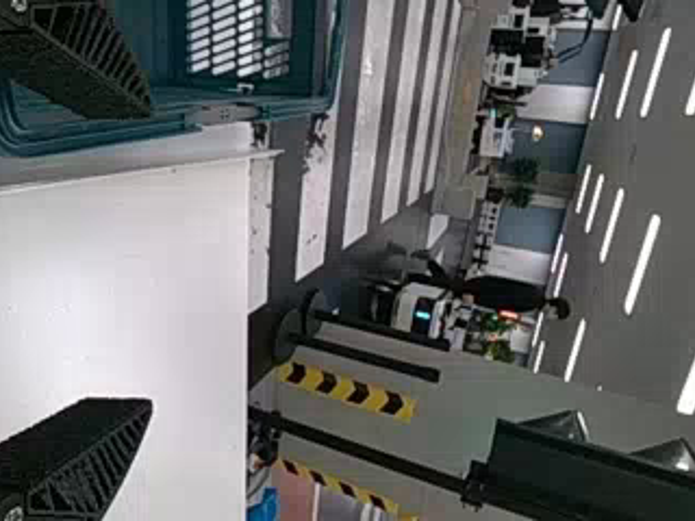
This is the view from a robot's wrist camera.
is the point at column 279, row 300 nearer to camera compared to the point at column 66, row 335 -> no
In this picture, how far from the camera is the point at column 302, row 33? -> 0.38 m
What distance separates the point at column 680, row 407 from the camera? -> 3.87 m
From the camera's viewpoint, is the point at column 326, row 357 closer in than the point at column 248, row 87? -> no
